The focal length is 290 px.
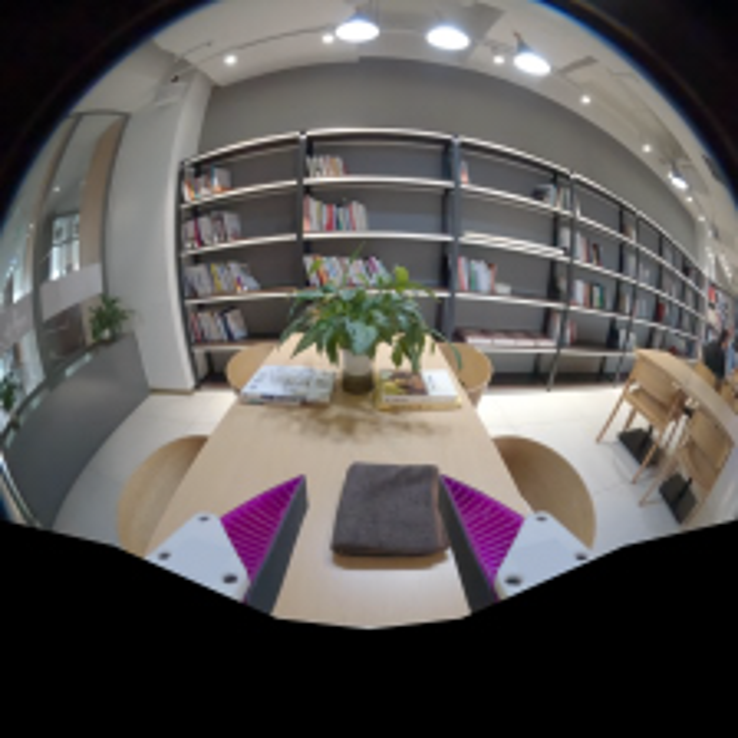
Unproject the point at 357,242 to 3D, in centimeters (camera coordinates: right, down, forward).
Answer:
(-9.5, -97.2, 208.1)

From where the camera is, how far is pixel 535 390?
237.7cm

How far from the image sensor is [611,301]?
220.8 centimetres

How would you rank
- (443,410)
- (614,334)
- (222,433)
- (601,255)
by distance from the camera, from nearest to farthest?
(222,433) < (443,410) < (601,255) < (614,334)

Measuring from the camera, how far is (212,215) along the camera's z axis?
1.80 m

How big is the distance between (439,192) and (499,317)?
120.2cm

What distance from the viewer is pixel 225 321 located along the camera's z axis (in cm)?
223.0

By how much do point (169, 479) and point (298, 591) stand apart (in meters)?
0.49

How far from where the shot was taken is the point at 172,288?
188.4 cm

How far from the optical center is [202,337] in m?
2.30

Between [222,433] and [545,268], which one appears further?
[545,268]

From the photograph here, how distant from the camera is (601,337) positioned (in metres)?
2.40

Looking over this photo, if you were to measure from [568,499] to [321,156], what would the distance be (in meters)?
2.34

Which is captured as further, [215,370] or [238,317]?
[215,370]

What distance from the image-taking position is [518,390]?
7.795ft

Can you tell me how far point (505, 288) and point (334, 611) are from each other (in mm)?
2395

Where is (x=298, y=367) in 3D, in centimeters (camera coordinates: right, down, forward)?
(-23.1, -0.3, 91.4)

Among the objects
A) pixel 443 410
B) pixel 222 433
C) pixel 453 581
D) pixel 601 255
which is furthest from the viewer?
pixel 601 255

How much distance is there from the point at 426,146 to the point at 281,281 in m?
1.65

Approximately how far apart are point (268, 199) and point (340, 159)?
666 mm

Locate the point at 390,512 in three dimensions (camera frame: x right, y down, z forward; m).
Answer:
(0.033, 0.228, 0.416)

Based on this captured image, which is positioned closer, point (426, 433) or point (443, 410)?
point (426, 433)

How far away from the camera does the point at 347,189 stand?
75.21 inches
